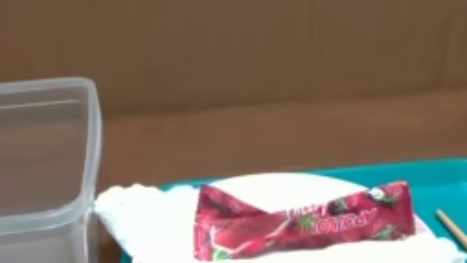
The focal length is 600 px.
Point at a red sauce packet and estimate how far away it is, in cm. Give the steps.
Pixel: (239, 232)
Edges: (195, 223), (412, 219)
Size in the image = sqrt((412 - 195)^2 + (223 - 219)^2) = 217 px
True size ≈ 13.2 cm
Depth = focal length * true size / size in the image = 600 * 13.2 / 217 = 36.5 cm
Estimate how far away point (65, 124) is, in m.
0.435
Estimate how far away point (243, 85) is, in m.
0.620
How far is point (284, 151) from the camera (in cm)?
53.1
